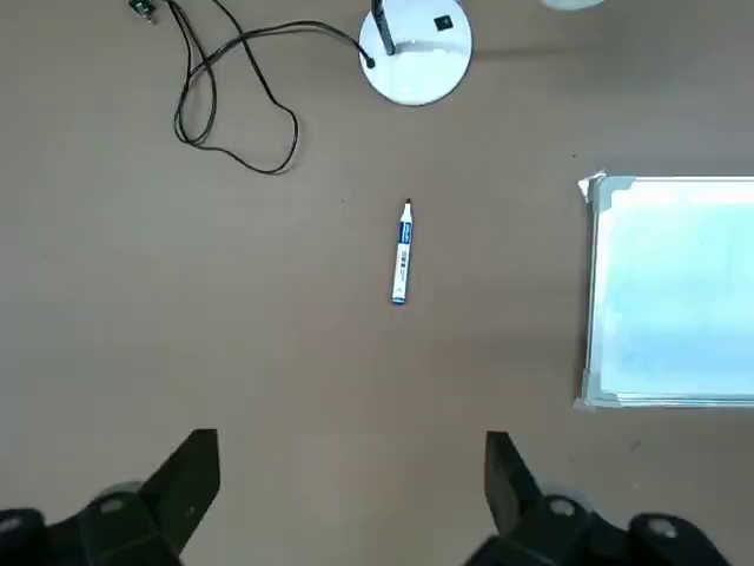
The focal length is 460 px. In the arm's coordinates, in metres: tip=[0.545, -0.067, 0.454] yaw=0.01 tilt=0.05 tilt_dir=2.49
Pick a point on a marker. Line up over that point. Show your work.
Marker: pixel (401, 254)
Spot straight below the gripper: (391, 295)
Gap right in the image ≈ 0.013 m
Gap up in the image ≈ 0.054 m
Image right, in the arm's axes = (cos(yaw), sin(yaw)) = (cos(0.01), sin(0.01)) = (1.000, 0.010)
Image up, in the arm's axes = (-sin(yaw), cos(yaw)) = (-0.010, 1.000)
Move = gap right × image right + gap up × image up = 0.013 × (1.000, 0.010) + 0.054 × (-0.010, 1.000) = (0.012, 0.054) m
Goal = tip + move = (0.545, -0.067) + (0.012, 0.054) = (0.557, -0.013) m
Distance to move = √(0.012² + 0.054²) = 0.055 m
Lined up to begin with (within 0.02 m)? 0.055 ≥ 0.02, so no
